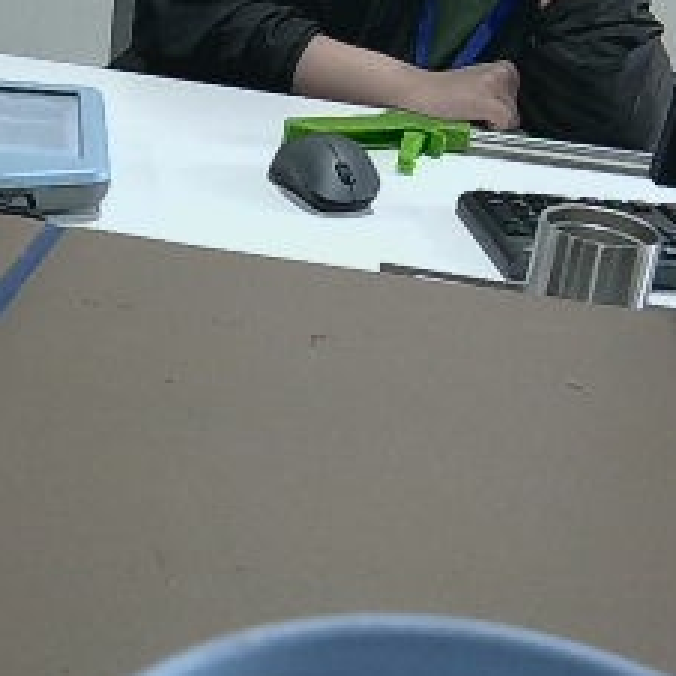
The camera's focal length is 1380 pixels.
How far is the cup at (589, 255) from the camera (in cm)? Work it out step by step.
Real size ~ 5.6 cm
Endpoints: (532, 244), (652, 268)
Apparent size = sqrt((652 - 532)**2 + (268 - 244)**2) = 122 px
Distance from the camera = focal length * real size / apparent size = 1380 * 5.6 / 122 = 63.3 cm
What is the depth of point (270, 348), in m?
0.531
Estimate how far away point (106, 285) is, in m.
0.568
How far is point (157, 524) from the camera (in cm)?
41.0
